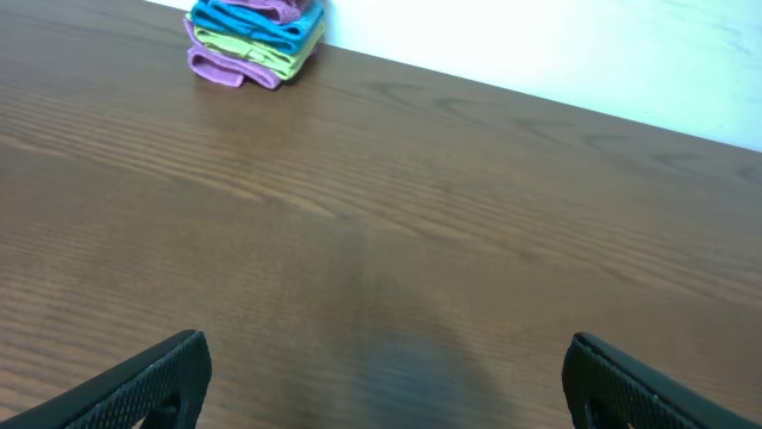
the cloth at (218,17) ahead of fingertips along the approach axis = 380 millimeters
planar TCP move to the cloth at (218,17) = Left 173 millimeters, up 82 millimeters
